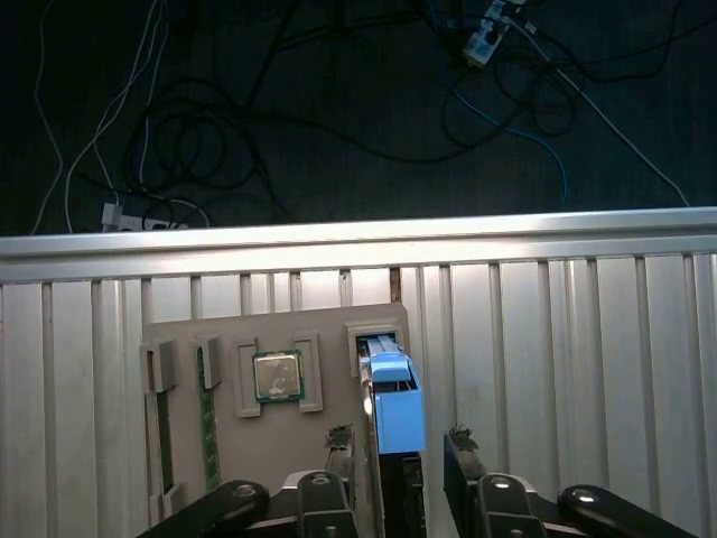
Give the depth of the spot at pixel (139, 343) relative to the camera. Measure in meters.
0.35 m
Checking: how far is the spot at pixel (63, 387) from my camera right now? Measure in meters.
0.35 m
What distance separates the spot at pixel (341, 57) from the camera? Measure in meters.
1.18 m
